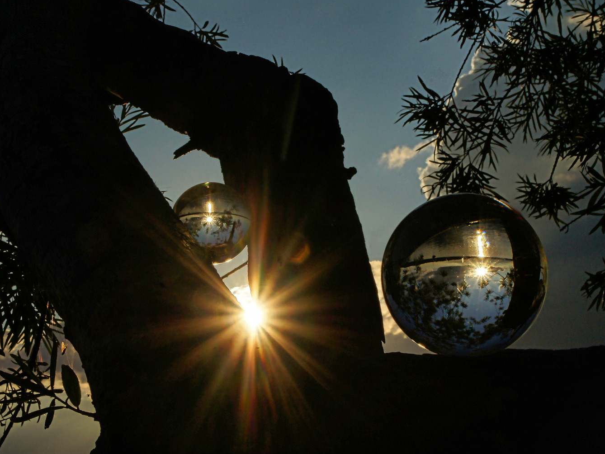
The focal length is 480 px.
Prompt: Quick one: is the glass sphere near <464, 274> under 19 cm wide? Reply YES or NO.
Response: YES

